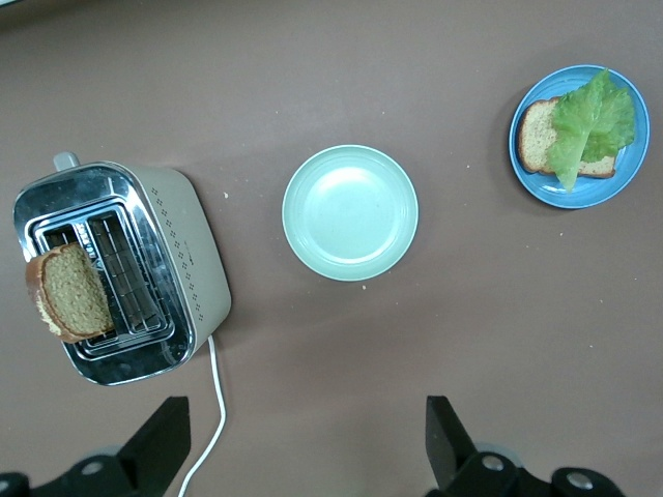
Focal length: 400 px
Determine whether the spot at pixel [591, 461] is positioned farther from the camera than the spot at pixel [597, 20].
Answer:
yes
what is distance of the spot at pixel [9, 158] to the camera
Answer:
about 604 mm
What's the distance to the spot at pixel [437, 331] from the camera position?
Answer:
about 639 mm
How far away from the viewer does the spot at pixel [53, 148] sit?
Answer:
about 600 mm
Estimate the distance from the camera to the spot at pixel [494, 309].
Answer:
about 631 mm
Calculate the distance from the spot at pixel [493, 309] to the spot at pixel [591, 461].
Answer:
about 322 mm
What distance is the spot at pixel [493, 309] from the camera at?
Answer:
about 631 mm
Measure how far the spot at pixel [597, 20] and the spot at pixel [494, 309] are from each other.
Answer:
about 440 mm
